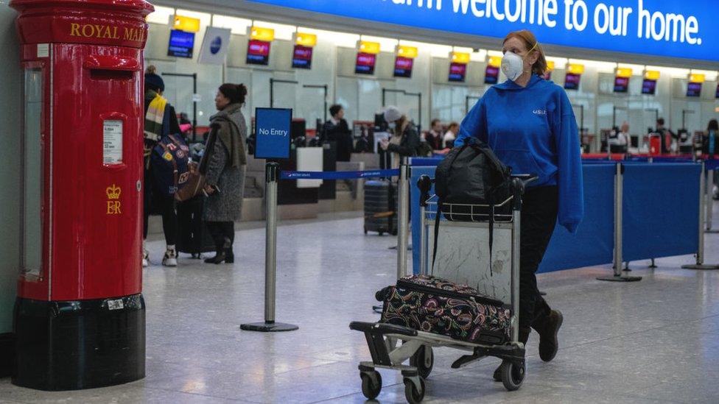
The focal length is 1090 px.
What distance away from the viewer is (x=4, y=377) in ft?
17.9

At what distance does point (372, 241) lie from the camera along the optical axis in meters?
13.8

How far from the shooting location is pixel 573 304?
331 inches

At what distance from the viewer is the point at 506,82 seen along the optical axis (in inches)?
227

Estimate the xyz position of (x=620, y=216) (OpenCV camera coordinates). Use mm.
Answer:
(2375, 134, 9898)

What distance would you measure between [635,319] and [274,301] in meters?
2.56

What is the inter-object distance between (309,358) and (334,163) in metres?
12.0

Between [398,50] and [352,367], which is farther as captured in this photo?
[398,50]

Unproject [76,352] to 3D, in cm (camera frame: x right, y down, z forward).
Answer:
(-134, 71, 514)

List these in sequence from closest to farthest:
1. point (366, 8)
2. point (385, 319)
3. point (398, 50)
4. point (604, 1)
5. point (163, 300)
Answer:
1. point (385, 319)
2. point (163, 300)
3. point (366, 8)
4. point (604, 1)
5. point (398, 50)

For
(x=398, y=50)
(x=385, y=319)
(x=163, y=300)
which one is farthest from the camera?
(x=398, y=50)

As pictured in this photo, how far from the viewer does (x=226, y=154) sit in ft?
34.8

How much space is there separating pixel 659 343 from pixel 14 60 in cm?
405

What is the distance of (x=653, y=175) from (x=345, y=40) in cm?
1597

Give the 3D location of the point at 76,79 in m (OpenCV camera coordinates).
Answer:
(-1.34, -0.58, 5.16)

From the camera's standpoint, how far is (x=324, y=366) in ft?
19.0

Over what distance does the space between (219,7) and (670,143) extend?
18063 millimetres

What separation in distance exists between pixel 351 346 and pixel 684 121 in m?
32.9

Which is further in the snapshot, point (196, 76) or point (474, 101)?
point (474, 101)

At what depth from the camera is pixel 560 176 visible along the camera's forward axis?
5609 mm

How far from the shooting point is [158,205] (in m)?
10.5

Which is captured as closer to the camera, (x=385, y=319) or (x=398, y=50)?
(x=385, y=319)

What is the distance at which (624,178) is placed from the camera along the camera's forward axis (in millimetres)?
9953
